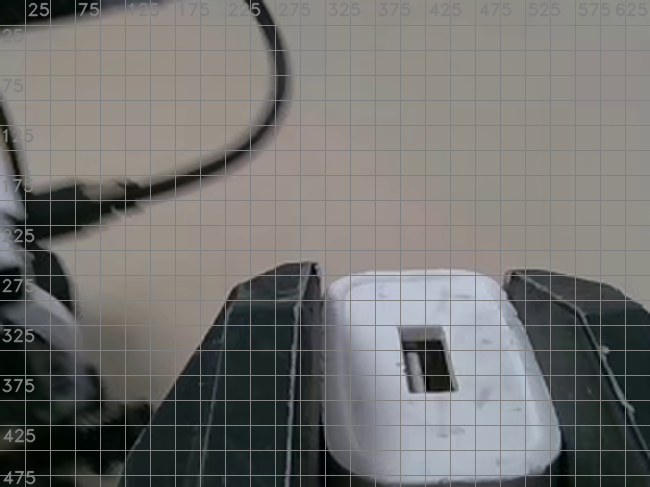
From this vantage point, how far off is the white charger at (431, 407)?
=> around 80mm
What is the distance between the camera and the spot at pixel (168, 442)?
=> around 66mm
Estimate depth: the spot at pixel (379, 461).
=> around 75mm
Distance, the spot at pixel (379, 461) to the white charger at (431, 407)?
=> around 8mm
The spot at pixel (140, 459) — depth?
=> around 66mm
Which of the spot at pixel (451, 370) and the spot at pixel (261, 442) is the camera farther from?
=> the spot at pixel (451, 370)
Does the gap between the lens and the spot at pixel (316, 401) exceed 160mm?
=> no
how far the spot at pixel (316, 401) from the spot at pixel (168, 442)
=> around 15mm
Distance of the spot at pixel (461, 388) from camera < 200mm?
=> yes
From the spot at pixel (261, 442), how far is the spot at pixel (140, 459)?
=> around 10mm
